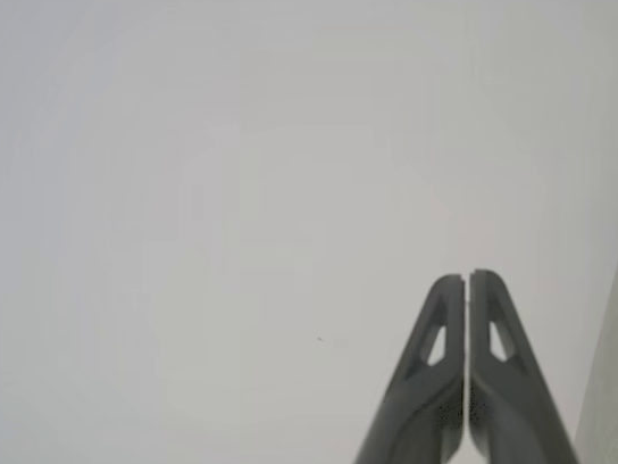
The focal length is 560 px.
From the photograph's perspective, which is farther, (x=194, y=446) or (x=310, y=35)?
(x=194, y=446)

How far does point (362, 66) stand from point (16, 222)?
15.59 inches

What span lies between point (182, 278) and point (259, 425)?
0.239 m

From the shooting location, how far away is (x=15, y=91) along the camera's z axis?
595mm

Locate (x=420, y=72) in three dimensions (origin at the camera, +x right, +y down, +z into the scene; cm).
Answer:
(10.6, -15.5, 53.4)

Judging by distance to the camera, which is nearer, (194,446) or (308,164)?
(308,164)

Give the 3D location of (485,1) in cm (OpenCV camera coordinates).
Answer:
(15.9, -21.3, 48.9)

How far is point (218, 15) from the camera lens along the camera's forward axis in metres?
0.533

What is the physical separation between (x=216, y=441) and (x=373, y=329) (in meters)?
0.276

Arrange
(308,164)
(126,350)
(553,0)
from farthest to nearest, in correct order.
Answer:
(126,350) > (308,164) > (553,0)

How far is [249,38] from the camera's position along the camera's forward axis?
21.25 inches

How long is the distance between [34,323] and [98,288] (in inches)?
3.75

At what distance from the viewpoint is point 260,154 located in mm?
595

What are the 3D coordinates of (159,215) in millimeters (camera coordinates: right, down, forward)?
(-150, -18, 645)

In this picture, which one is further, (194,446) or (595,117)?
(194,446)

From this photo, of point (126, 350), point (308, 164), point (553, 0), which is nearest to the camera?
point (553, 0)

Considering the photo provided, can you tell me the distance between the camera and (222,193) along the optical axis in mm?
622

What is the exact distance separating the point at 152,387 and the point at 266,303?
0.640ft

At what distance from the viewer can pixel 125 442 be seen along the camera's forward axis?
0.828 meters

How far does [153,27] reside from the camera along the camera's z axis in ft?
1.788

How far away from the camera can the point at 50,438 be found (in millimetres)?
838

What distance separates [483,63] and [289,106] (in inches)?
7.69

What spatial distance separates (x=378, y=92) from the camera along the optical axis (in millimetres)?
550
